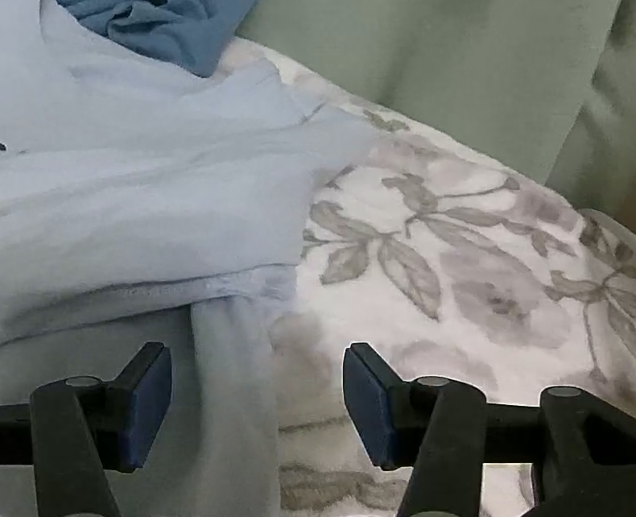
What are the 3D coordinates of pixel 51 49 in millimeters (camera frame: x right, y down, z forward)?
(-149, -117, 302)

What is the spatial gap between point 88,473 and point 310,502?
0.114m

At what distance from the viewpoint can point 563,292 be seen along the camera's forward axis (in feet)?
0.968

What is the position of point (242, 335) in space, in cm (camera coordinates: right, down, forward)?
(-2.3, 2.4, 18.3)

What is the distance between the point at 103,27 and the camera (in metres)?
0.343

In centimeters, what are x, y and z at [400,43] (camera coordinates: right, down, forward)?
(5.9, -14.7, 39.6)

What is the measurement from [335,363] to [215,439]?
0.235 ft

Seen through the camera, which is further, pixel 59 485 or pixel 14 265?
pixel 14 265

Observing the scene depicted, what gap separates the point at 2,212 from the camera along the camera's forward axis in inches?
7.01

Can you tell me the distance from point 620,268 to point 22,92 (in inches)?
13.81

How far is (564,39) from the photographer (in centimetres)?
32.0

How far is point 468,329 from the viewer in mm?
251

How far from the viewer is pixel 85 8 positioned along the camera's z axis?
1.132ft

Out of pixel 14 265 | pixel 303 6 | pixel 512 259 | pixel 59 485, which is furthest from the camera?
pixel 303 6

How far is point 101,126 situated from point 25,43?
8.1cm

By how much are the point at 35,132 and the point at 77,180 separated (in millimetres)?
76

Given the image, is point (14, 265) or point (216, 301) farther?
point (216, 301)

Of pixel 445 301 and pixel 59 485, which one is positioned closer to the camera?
pixel 59 485

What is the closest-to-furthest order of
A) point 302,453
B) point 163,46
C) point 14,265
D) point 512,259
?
1. point 14,265
2. point 302,453
3. point 512,259
4. point 163,46

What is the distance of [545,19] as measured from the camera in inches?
12.59

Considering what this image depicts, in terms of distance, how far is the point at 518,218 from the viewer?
33.5cm

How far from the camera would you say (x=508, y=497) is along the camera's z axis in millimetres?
186

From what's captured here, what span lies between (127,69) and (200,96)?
0.047m
